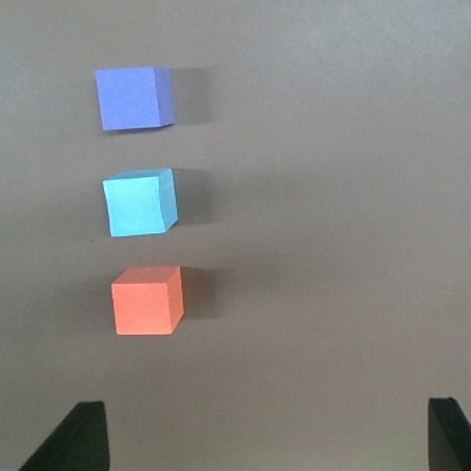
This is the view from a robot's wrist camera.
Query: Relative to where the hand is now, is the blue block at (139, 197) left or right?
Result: Looks like left.
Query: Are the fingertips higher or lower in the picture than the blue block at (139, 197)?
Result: In the picture, the fingertips appear lower than the blue block at (139, 197).
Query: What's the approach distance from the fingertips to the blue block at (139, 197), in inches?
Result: Roughly 15.9 inches ahead of the tips.
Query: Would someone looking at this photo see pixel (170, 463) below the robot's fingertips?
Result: Yes.
